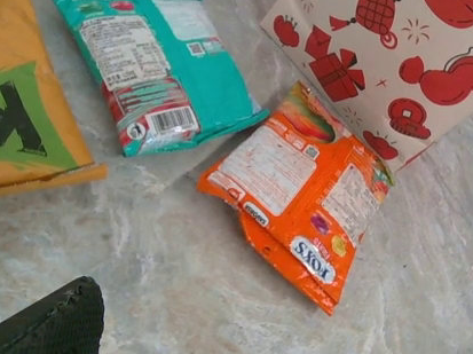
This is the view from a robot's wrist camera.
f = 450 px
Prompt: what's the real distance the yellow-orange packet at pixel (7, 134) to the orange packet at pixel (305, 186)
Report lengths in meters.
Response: ~0.200 meters

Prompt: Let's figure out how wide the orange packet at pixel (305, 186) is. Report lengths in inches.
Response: About 4.7 inches, judging by the image.

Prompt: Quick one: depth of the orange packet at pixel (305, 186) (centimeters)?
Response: 34.9 centimeters or so.

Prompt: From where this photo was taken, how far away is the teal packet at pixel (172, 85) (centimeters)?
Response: 32.7 centimeters.

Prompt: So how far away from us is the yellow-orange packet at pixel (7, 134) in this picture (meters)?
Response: It's roughly 0.256 meters from the lens.

